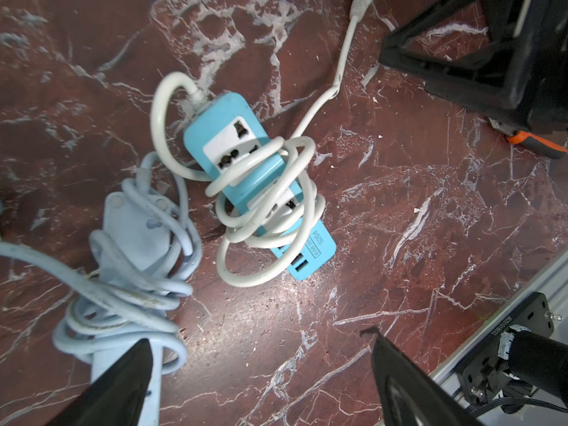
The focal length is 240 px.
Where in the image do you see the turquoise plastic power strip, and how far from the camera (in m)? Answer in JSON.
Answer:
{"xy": [223, 115], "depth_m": 0.151}

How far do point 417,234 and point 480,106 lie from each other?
0.605 ft

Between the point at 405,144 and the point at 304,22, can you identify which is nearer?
the point at 304,22

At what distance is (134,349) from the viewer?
0.252 feet

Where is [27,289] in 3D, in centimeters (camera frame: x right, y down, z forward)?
(-20.0, 5.6, 16.7)

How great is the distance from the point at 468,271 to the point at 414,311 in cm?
10.7

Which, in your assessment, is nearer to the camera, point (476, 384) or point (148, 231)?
point (148, 231)

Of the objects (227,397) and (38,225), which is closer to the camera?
(38,225)

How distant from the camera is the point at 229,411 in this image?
232mm

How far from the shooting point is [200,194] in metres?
0.216

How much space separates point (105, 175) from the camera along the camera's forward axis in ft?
0.609

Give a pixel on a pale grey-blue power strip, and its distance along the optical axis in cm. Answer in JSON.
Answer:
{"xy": [132, 228], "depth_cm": 15.3}

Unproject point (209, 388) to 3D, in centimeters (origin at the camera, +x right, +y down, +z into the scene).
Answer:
(-7.2, 15.8, 22.4)

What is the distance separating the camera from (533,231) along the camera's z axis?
420 millimetres

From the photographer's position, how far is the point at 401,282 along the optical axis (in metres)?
0.315

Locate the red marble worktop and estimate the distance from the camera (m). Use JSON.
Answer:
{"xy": [400, 228], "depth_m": 0.313}

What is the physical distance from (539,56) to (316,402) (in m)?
0.312

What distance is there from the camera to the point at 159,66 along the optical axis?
0.657 ft

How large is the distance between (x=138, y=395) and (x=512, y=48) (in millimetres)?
193

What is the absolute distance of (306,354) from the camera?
0.264m
